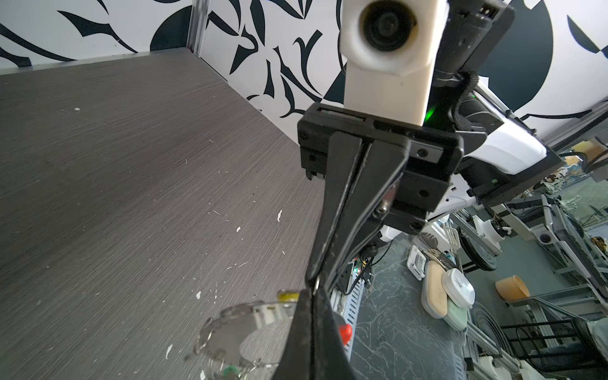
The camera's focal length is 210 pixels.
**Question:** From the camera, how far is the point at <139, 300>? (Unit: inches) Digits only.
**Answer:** 12.7

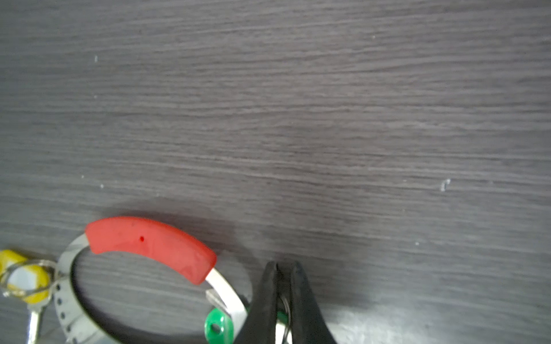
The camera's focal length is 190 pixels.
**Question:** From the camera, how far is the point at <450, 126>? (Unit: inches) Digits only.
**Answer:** 3.5

